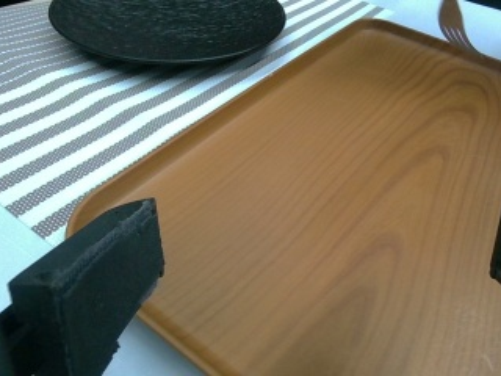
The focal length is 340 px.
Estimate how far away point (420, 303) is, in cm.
16.8
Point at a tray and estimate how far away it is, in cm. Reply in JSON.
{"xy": [331, 188], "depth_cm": 21.3}
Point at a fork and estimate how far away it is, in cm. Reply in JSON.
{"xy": [456, 25], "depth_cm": 39.0}
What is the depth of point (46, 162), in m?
0.207
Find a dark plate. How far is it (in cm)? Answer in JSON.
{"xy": [154, 32], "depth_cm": 31.6}
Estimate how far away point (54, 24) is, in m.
0.273
